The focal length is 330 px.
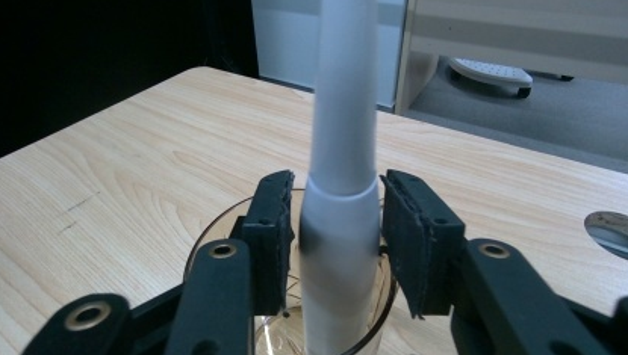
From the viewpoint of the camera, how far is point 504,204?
0.895 feet

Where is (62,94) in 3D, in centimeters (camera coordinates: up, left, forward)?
(26.1, 78.5, 101.3)

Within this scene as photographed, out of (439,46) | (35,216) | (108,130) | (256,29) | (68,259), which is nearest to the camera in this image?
(68,259)

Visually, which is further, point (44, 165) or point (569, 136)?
point (569, 136)

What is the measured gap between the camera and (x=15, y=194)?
30.7 centimetres

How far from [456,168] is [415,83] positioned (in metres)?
1.247

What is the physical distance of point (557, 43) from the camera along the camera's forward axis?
0.985 meters

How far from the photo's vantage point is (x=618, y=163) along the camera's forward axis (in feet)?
3.726

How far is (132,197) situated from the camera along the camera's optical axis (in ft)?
0.973

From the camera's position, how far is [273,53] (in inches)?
59.51

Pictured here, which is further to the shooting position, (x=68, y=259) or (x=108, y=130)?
(x=108, y=130)

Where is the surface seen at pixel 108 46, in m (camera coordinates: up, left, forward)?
(0.438, 0.684, 1.079)

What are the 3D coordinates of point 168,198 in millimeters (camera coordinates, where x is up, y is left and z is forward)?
(-19, 130, 294)

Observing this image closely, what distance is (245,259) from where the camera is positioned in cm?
6.6

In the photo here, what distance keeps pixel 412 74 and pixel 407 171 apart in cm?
119.1

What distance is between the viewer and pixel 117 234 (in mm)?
264

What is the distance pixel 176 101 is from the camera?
43.2 cm

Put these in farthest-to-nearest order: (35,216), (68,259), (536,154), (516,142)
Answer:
(516,142) > (536,154) > (35,216) > (68,259)

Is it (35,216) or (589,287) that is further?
(35,216)

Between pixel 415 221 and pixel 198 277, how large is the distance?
0.161 ft

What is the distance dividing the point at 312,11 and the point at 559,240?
4.200 feet

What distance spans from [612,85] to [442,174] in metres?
1.843

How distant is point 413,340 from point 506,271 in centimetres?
15.5
